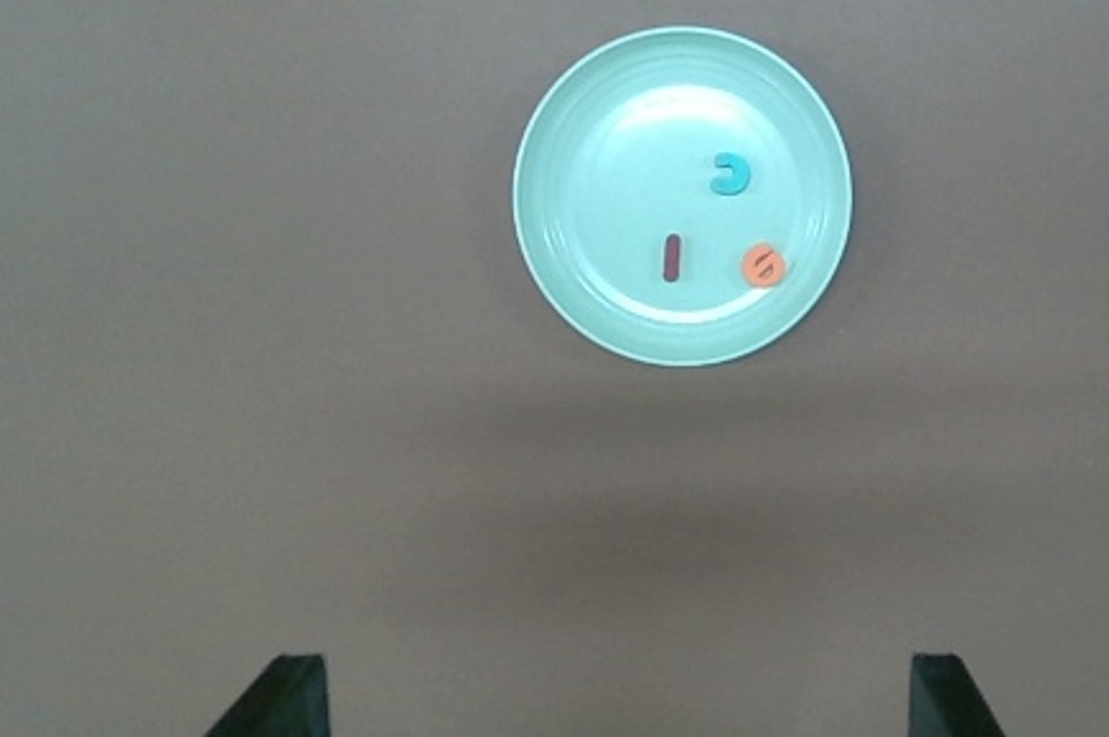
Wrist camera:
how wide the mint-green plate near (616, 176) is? 19.6 cm
